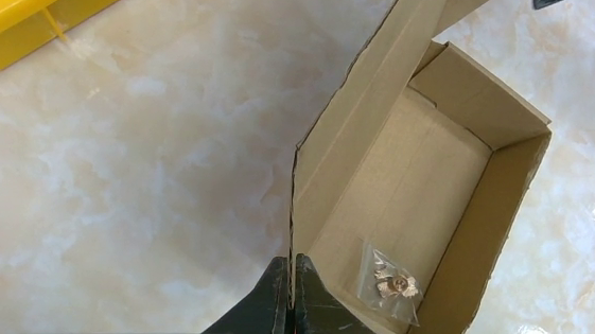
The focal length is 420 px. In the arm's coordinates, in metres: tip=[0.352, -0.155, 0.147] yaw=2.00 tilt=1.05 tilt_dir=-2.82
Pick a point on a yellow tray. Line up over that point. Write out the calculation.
Yellow tray: pixel (45, 3)
Spot straight below the gripper: (261, 274)
Error right in the image: about -0.122 m
Error up in the image: about 0.140 m
Image right, in the arm's axes = (cos(yaw), sin(yaw)) = (cos(2.00), sin(2.00)) = (-0.416, 0.909)
Image up, in the arm's axes = (-sin(yaw), cos(yaw)) = (-0.909, -0.416)
Move = error right * image right + error up * image up = -0.122 * (-0.416, 0.909) + 0.140 * (-0.909, -0.416) = (-0.077, -0.169) m
Target = tip + move = (0.352, -0.155) + (-0.077, -0.169) = (0.275, -0.324) m
Length of the move = sqrt((-0.077)^2 + (-0.169)^2) = 0.186 m
Lined up before the move (within 0.02 m)? 0.186 >= 0.02, so no
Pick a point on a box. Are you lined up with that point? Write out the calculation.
Box: pixel (417, 162)
Spot straight below the gripper: (261, 274)
Error right in the image: about 0.115 m
Error up in the image: about 0.081 m
Image right, in the arm's axes = (cos(yaw), sin(yaw)) = (cos(2.00), sin(2.00)) = (-0.416, 0.909)
Image up, in the arm's axes = (-sin(yaw), cos(yaw)) = (-0.909, -0.416)
Move = error right * image right + error up * image up = 0.115 * (-0.416, 0.909) + 0.081 * (-0.909, -0.416) = (-0.121, 0.071) m
Target = tip + move = (0.352, -0.155) + (-0.121, 0.071) = (0.231, -0.084) m
Length of the move = sqrt((-0.121)^2 + 0.071^2) = 0.140 m
Lined up (within 0.02 m)? 0.140 >= 0.02, so no
